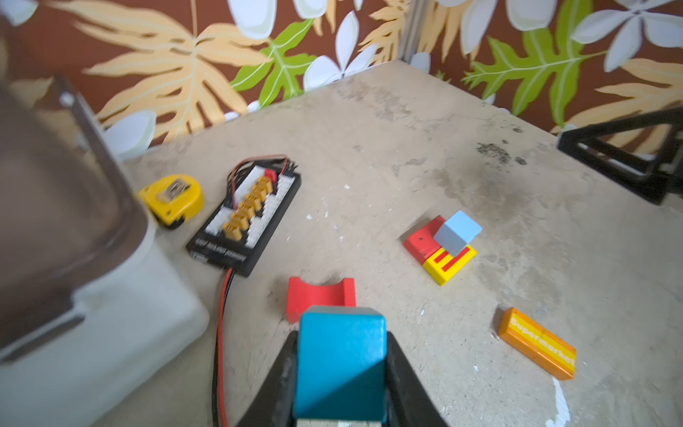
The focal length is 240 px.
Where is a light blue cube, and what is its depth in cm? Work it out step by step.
Position in the image: (459, 230)
Edge pixels: (443, 247), (470, 218)
Size in the image = sqrt((470 - 443)**2 + (247 - 218)**2) = 40 px
Physical size ~ 4.1 cm
Distance = focal length * physical size / size in the image = 240 * 4.1 / 40 = 24.6 cm
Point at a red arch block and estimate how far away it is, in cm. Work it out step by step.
Position in the image: (304, 295)
Edge pixels: (287, 299), (355, 299)
Size in the image = 355 - 287 = 68 px
Physical size ~ 6.0 cm
Distance = focal length * physical size / size in the image = 240 * 6.0 / 68 = 21.2 cm
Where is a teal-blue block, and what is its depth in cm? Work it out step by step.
Position in the image: (342, 334)
Edge pixels: (298, 362), (384, 365)
Size in the image = sqrt((384 - 298)**2 + (365 - 362)**2) = 86 px
Physical size ~ 2.8 cm
Distance = focal length * physical size / size in the image = 240 * 2.8 / 86 = 7.8 cm
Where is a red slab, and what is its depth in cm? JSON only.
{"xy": [421, 245], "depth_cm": 26.9}
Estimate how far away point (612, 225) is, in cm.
33.6
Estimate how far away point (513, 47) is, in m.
0.507
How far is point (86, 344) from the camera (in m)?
0.118
